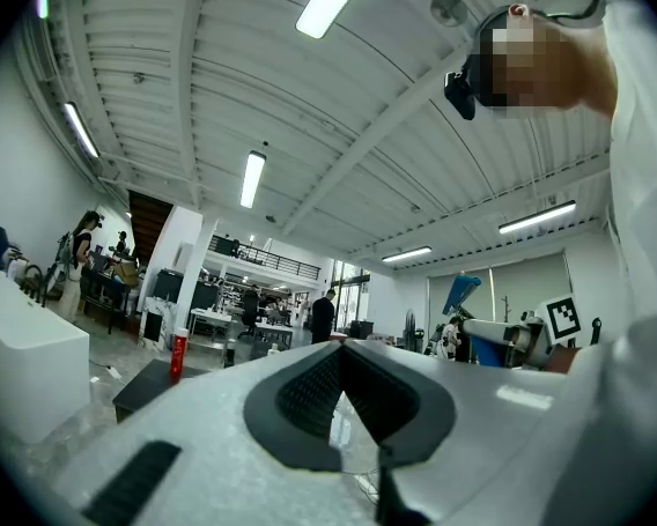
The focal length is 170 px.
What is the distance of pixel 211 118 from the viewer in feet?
4.664

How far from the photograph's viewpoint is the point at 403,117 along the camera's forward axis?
3.592ft

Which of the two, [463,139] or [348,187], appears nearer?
[463,139]

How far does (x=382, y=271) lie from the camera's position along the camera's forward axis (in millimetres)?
4939

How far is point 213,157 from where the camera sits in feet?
6.672

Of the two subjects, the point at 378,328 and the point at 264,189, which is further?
the point at 378,328

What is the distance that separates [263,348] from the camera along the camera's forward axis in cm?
319.2

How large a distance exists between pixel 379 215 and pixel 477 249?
2.635m

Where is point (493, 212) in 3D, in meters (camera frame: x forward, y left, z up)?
(1.819, -2.302, 0.707)

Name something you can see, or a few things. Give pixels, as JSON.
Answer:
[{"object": "red bottle", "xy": [177, 355]}]

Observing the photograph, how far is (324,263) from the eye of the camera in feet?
19.552

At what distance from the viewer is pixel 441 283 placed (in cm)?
420.2

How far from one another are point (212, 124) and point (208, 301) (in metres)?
3.035

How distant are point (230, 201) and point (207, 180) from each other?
2.096ft

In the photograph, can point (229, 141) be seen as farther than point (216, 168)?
No

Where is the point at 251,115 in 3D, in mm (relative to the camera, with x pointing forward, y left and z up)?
(1410, 820, 1537)

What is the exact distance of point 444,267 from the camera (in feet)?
13.244

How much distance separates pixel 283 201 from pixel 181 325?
3.022m
